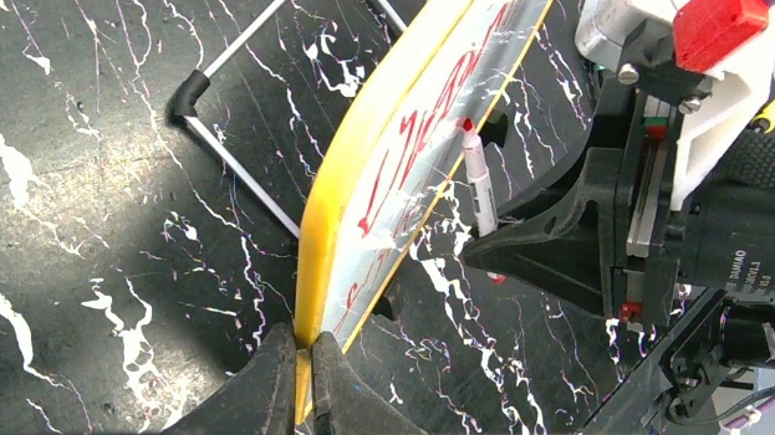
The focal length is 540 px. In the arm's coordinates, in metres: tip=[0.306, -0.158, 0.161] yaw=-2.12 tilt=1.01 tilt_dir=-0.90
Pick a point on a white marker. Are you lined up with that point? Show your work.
White marker: pixel (480, 183)
Spot straight below the gripper: (170, 315)
Offset right in the image ≈ 0.124 m
Offset up in the image ≈ 0.065 m
Image right, in the arm's axes = (cos(yaw), sin(yaw)) = (cos(-2.12), sin(-2.12)) = (-0.522, -0.853)
Image up, in the arm's axes = (-sin(yaw), cos(yaw)) = (0.853, -0.522)
Move = offset right × image right + offset up × image up = 0.124 × (-0.522, -0.853) + 0.065 × (0.853, -0.522) = (-0.009, -0.140) m
Goal = tip + move = (0.306, -0.158) + (-0.009, -0.140) = (0.297, -0.298) m
Length of the move = √((-0.009)² + (-0.140)²) = 0.140 m
Lined up (within 0.02 m)? 0.140 ≥ 0.02, so no
